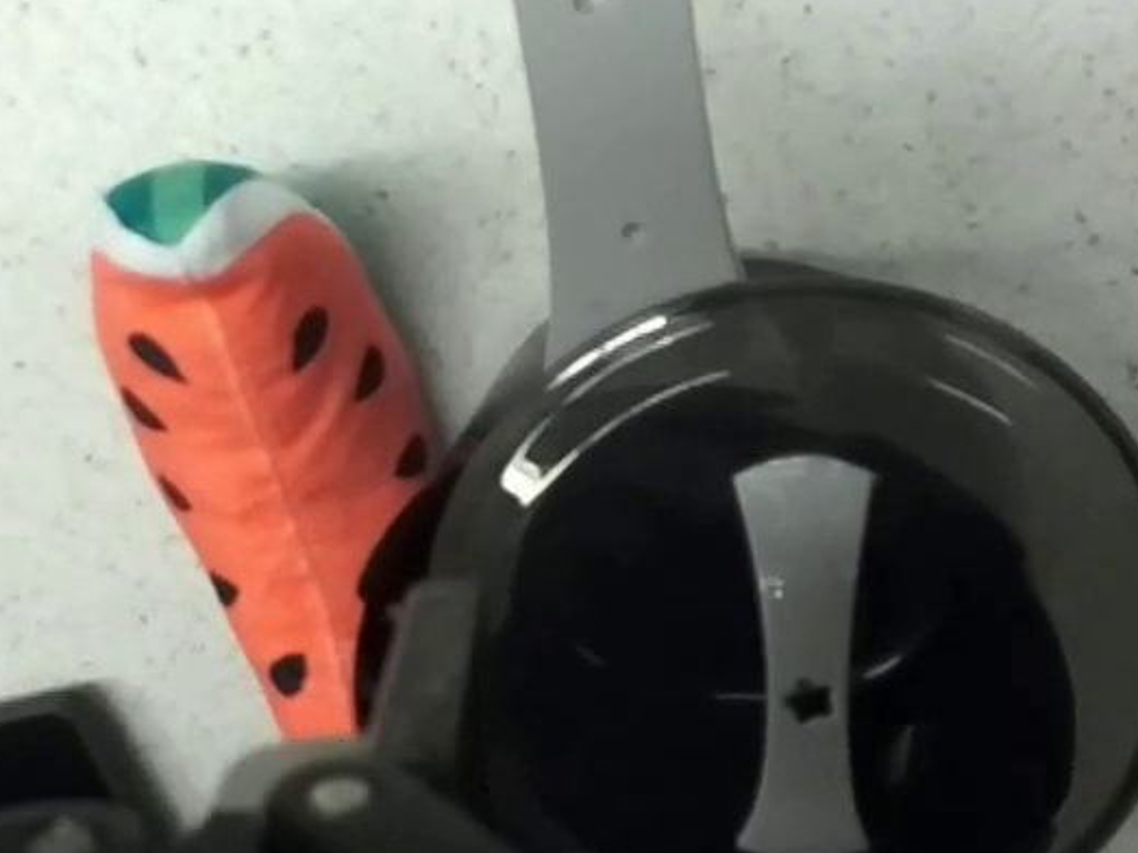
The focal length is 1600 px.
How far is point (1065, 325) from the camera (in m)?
0.289
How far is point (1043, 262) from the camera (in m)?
0.284
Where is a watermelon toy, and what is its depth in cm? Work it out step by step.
Pixel: (270, 451)
Opposite edges: (162, 497), (415, 366)
Size in pixels = sqrt((415 - 162)**2 + (497 - 366)**2) = 285 px
Physical size ~ 4.9 cm
Distance = focal length * physical size / size in pixels = 1600 * 4.9 / 285 = 27.5 cm
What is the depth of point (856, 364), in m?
0.212
